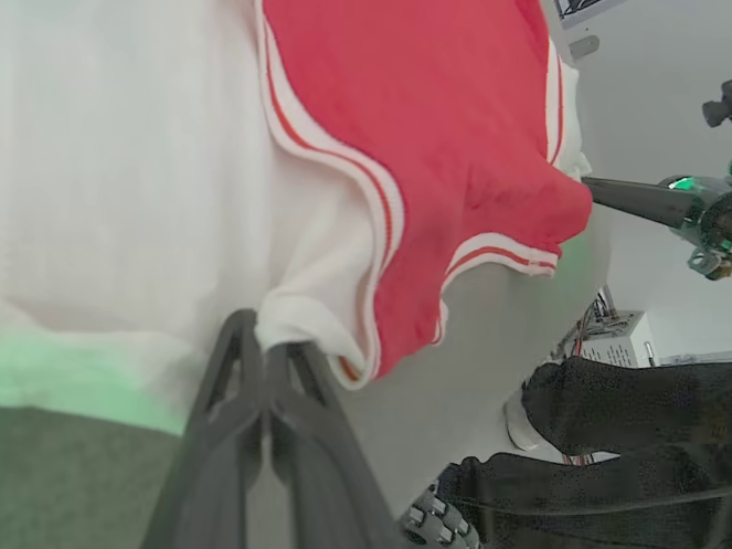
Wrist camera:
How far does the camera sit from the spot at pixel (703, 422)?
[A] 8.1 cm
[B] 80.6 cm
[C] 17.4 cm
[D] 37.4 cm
B
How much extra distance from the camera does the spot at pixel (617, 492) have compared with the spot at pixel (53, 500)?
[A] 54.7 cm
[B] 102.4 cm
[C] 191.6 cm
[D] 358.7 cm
A
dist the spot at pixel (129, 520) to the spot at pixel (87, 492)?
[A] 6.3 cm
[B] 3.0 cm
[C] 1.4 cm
C
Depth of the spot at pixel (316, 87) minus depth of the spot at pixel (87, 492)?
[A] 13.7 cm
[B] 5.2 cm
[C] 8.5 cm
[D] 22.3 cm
B
